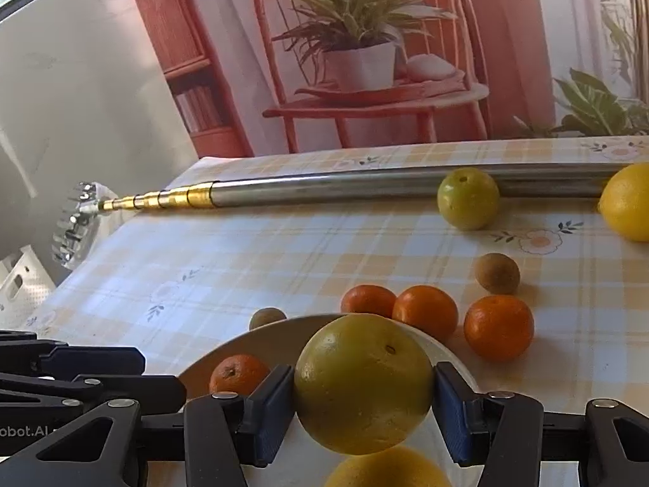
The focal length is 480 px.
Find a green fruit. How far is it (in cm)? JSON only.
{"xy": [468, 195], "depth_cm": 33.8}
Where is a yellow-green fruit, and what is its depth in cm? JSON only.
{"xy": [362, 375], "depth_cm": 12.0}
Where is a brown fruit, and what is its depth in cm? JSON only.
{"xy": [496, 272], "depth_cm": 28.5}
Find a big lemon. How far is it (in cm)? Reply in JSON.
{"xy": [394, 475], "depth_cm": 14.5}
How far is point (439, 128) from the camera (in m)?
0.821
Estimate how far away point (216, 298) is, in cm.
37.8
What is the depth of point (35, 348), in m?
0.198
